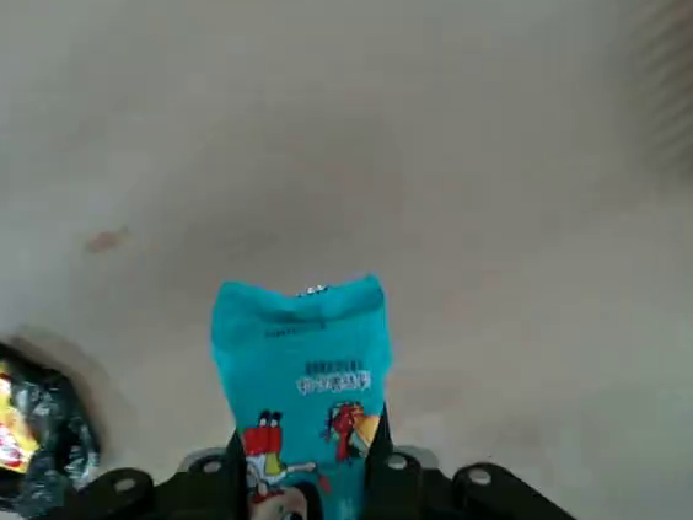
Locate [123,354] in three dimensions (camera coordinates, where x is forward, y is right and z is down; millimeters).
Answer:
(626, -294, 125)

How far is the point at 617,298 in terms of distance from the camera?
0.500 metres

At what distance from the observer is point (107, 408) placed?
68.2 cm

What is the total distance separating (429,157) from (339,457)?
374 mm

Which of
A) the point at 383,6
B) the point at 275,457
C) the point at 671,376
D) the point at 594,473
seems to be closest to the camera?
the point at 275,457

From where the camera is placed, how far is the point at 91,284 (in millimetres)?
575

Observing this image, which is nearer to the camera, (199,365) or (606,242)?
(606,242)

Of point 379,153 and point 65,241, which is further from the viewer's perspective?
point 65,241

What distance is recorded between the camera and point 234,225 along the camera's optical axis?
0.512 metres

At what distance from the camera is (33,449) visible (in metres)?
0.662

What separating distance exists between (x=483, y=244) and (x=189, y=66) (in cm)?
33.3

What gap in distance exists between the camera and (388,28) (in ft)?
1.320

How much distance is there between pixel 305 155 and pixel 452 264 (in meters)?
0.191

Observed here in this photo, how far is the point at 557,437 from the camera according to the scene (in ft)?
1.978

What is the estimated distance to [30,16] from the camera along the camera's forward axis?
1.419 ft

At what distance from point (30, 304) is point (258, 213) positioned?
0.343 metres

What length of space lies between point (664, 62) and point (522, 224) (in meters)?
0.177

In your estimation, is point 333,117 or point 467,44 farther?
point 333,117

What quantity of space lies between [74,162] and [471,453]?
595mm

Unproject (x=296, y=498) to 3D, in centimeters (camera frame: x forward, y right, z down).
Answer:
(11.5, -1.2, 5.7)

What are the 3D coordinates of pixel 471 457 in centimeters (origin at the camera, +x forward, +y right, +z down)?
(64.0, 16.7, 26.6)

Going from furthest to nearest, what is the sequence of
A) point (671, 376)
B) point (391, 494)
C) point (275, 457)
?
point (671, 376)
point (275, 457)
point (391, 494)

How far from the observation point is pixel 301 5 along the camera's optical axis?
0.401 metres
